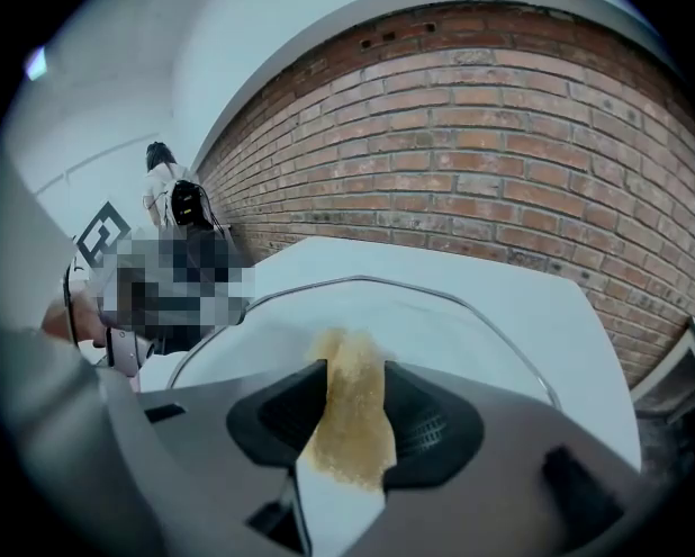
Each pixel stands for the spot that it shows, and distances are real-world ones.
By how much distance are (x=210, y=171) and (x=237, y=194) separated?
68.7cm

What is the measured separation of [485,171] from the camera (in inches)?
12.63

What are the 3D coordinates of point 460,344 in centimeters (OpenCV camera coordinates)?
(14.4, 8.5, 18.4)

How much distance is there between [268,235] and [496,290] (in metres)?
1.236

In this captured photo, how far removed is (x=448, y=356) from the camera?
175 millimetres

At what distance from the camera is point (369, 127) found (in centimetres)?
43.0

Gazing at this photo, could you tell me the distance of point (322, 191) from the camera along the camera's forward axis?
66.7 centimetres

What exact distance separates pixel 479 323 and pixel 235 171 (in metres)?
1.539

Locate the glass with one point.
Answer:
[432, 319]

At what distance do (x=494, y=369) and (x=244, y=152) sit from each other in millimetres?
1403

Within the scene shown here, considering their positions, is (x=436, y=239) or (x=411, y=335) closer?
(x=411, y=335)

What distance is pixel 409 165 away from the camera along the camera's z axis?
430mm

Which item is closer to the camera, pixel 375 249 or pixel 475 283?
pixel 475 283

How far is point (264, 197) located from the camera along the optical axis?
0.927 metres

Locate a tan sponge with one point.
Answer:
(350,431)

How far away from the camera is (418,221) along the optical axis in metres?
0.500

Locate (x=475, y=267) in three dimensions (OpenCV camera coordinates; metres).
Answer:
(0.287, -0.026, 0.328)

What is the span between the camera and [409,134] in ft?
1.247

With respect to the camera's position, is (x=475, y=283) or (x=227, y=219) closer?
(x=475, y=283)
